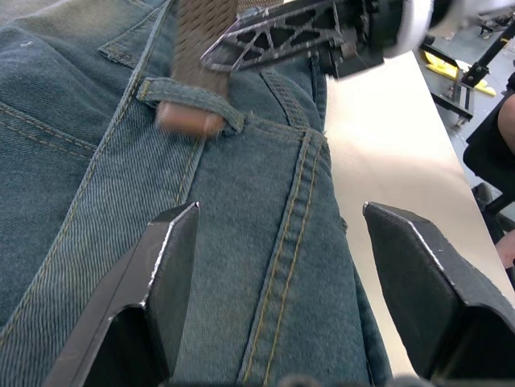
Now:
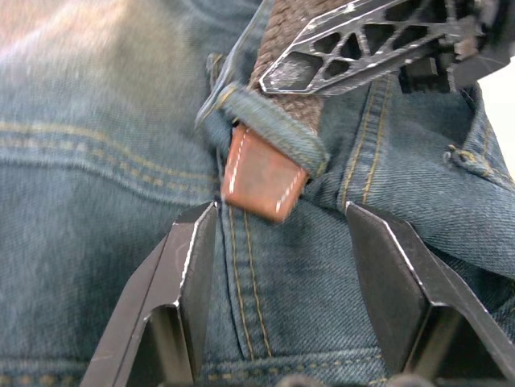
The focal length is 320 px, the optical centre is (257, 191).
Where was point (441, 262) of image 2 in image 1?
on the gripper
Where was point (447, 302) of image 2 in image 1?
on the gripper
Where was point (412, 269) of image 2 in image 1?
on the gripper
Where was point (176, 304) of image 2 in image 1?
on the gripper
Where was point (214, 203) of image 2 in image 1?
on the gripper
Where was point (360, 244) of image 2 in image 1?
on the gripper
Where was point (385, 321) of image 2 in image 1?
on the gripper
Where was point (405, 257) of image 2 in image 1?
on the gripper
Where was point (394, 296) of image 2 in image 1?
on the gripper
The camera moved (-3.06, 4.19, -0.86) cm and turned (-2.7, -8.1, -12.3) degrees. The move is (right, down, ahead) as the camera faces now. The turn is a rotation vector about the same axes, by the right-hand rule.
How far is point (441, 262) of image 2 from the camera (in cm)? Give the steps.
Same point in image 1: it moves with the camera, so can't triangulate
Depth ≈ 7.0 cm
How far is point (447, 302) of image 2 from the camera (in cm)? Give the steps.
Same point in image 1: it moves with the camera, so can't triangulate
Depth ≈ 6.0 cm
